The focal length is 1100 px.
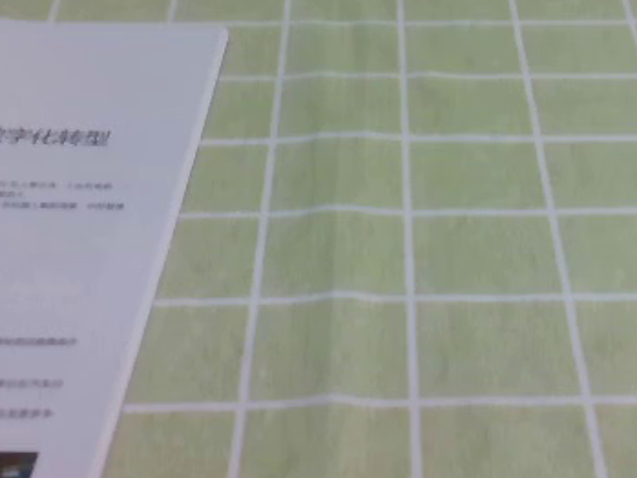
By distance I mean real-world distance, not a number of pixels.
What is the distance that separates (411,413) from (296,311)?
52 mm

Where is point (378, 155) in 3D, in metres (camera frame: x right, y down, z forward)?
(0.021, -0.030, 0.394)

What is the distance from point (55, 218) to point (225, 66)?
10.1 cm

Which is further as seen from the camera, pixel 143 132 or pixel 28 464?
pixel 143 132

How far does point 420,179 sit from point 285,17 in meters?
0.119

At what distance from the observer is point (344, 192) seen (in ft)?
1.244

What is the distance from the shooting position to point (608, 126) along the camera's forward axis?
40.3 centimetres

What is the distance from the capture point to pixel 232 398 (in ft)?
1.038

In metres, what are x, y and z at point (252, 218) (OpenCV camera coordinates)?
(-0.022, -0.007, 0.372)

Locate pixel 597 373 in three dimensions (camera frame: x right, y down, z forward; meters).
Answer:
(0.081, 0.039, 0.318)

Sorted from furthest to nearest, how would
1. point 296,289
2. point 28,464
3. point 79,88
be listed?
point 79,88
point 296,289
point 28,464

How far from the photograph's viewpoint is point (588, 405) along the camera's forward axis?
12.20 inches

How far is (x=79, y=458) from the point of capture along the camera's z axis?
0.998 feet

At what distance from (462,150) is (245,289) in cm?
10.0

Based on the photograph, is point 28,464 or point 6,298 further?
point 6,298

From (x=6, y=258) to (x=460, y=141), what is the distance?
160mm

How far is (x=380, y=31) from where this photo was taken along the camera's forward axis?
45.4 centimetres

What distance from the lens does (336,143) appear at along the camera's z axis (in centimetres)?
40.0

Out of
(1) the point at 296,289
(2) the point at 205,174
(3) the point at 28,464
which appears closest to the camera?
(3) the point at 28,464

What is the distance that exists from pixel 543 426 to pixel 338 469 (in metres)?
0.058

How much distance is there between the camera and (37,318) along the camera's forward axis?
34.2 cm

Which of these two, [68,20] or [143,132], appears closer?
[143,132]

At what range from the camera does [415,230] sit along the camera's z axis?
1.196 feet
